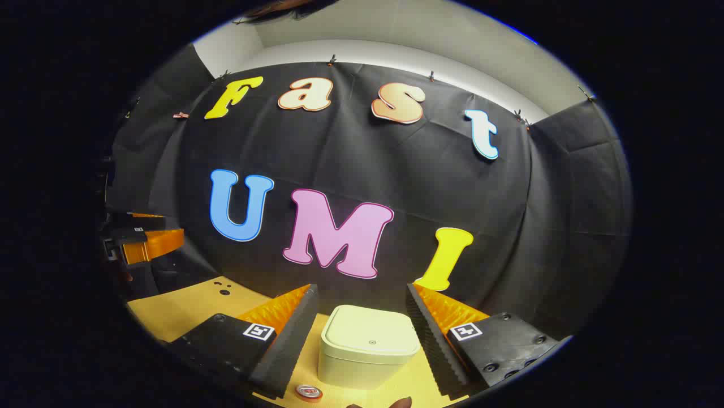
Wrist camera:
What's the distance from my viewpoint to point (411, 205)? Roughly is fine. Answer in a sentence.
That's 59 centimeters.
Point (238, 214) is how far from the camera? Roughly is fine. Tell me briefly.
Maybe 58 centimeters.
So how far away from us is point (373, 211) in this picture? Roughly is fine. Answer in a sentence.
That's 59 centimeters.
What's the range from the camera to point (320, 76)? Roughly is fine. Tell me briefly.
Approximately 59 centimeters.
